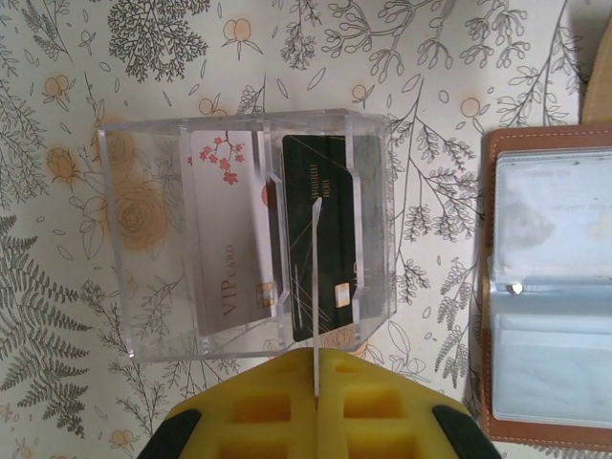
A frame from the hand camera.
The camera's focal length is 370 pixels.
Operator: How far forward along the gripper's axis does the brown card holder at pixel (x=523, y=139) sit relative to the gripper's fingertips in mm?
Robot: 107mm
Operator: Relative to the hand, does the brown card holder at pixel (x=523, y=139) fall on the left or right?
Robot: right
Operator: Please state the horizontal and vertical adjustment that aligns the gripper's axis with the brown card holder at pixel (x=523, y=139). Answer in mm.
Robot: right by 99mm, then up by 34mm
